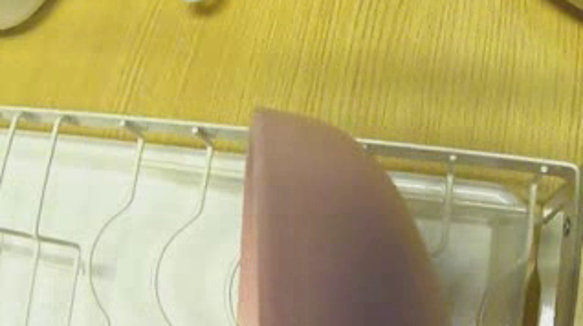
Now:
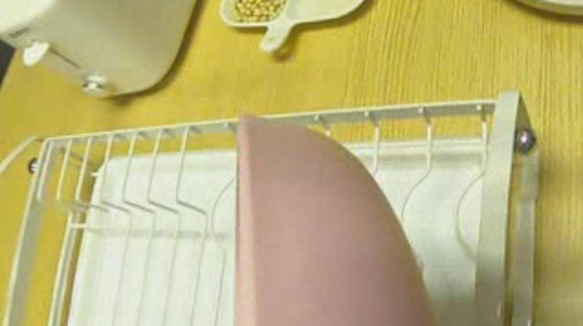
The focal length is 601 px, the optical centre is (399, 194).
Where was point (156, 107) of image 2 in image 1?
[19, 54]
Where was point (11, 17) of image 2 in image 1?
out of view
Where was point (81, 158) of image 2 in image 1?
out of view
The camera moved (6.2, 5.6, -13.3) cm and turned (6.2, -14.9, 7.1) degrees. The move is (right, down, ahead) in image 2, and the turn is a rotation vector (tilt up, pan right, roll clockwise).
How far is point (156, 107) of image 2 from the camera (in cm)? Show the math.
In image 1: (19, 54)
Lens distortion: too large to triangulate
Depth: about 52.6 cm
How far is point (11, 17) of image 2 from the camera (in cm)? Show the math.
In image 1: out of view, so can't triangulate
Depth: about 39.9 cm
